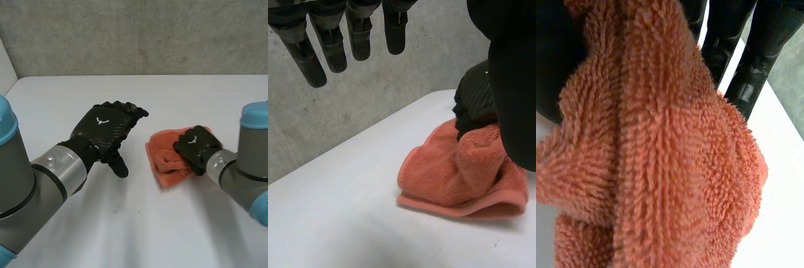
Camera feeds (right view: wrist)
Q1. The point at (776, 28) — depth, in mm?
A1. Roughly 107 millimetres

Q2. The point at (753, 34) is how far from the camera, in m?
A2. Roughly 0.116 metres

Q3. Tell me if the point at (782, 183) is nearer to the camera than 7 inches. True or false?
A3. False

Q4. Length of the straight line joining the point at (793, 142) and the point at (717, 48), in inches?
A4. Roughly 18.2 inches

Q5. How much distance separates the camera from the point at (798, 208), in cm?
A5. Roughly 37.3 centimetres

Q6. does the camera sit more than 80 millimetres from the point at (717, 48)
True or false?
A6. True

